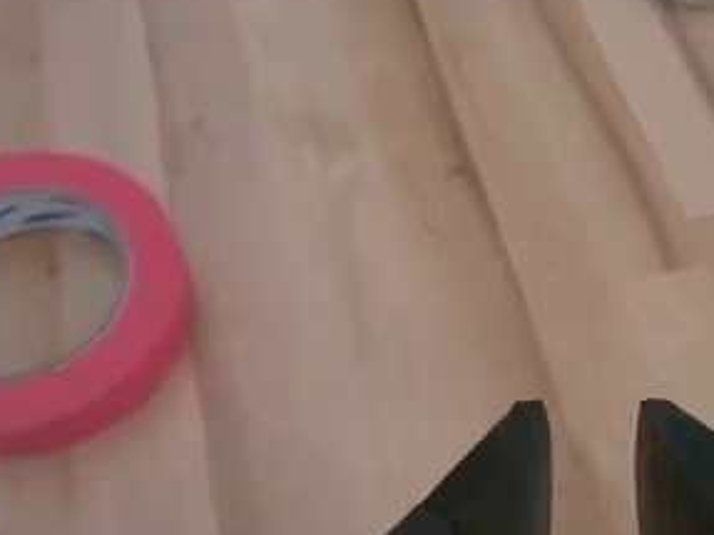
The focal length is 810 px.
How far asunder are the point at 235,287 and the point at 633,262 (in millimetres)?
177

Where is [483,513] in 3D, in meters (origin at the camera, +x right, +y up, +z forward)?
(0.011, -0.022, 0.070)

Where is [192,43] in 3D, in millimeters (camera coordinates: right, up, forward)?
(-78, 111, 428)

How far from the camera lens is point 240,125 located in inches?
15.78

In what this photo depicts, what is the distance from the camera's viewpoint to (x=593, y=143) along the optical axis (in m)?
0.397

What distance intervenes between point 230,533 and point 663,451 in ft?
0.805

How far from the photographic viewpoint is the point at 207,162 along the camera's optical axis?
39.0cm

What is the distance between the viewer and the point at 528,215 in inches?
14.74

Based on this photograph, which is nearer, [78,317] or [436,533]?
[436,533]

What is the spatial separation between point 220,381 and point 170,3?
0.213 metres

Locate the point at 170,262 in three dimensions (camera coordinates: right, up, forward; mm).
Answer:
(-70, 1, 334)

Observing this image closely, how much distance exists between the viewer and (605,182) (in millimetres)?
384

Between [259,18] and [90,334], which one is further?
[259,18]

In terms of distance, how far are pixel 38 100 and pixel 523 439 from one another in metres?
0.370

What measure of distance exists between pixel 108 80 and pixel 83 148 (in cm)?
4.1

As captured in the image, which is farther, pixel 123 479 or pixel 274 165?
pixel 274 165

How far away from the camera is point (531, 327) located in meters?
0.344

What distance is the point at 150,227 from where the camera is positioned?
1.122 feet

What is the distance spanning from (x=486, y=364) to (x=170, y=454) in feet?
0.415

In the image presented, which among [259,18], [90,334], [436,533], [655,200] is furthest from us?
[259,18]

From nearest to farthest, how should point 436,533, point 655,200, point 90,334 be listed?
point 436,533 < point 90,334 < point 655,200

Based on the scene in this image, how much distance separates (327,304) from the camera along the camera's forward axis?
351mm

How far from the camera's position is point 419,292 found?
353 millimetres
